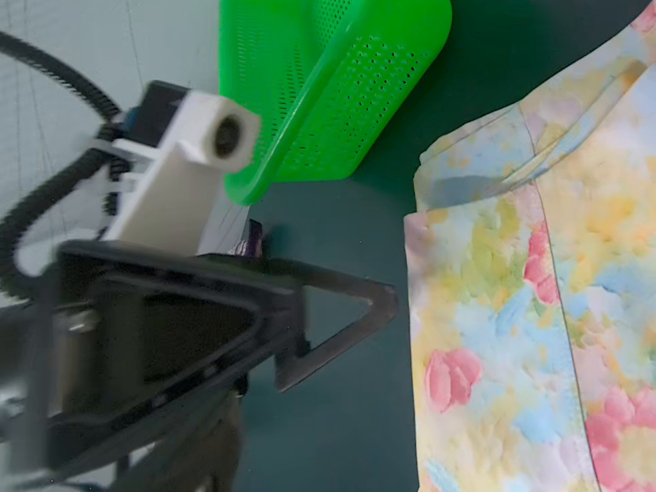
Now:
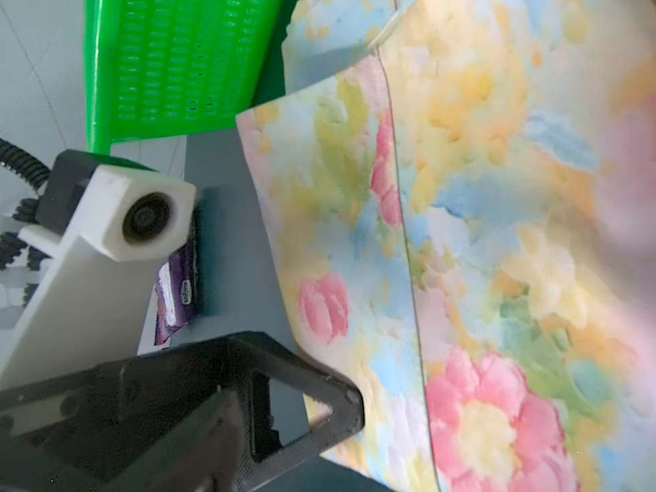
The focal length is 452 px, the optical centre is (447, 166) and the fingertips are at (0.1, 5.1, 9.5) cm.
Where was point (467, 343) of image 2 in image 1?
[624, 382]
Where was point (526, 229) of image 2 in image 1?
out of view
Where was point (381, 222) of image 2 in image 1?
[536, 302]
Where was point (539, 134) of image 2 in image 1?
out of view
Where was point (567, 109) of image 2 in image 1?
out of view
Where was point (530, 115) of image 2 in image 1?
out of view
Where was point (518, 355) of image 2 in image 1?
out of view
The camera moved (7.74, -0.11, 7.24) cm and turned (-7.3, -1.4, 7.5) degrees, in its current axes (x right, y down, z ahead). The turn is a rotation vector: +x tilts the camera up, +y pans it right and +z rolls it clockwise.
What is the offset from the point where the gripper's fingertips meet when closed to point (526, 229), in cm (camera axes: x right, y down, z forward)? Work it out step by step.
In image 1: out of view, so can't triangulate
Depth ≈ 12.2 cm
Right of the camera = (x - centre x) · depth / focal length = (526 - 447) · 12.2 / 452 = 2.1 cm
Down from the camera = (y - centre y) · depth / focal length = (229 - 166) · 12.2 / 452 = 1.7 cm
From the fingertips = (right, down, depth) - fingertips = (2.1, 1.7, 12.2) - (0.1, 5.1, 9.5) = (2.0, -3.4, 2.7) cm
Between the fingers? no
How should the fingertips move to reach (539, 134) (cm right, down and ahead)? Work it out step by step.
In image 1: out of view, so can't triangulate
Depth ≈ 11.8 cm
Right of the camera = (x - centre x) · depth / focal length = (539 - 447) · 11.8 / 452 = 2.4 cm
Down from the camera = (y - centre y) · depth / focal length = (134 - 166) · 11.8 / 452 = -0.8 cm
From the fingertips = (right, down, depth) - fingertips = (2.4, -0.8, 11.8) - (0.1, 5.1, 9.5) = (2.3, -5.9, 2.3) cm
Between the fingers? no
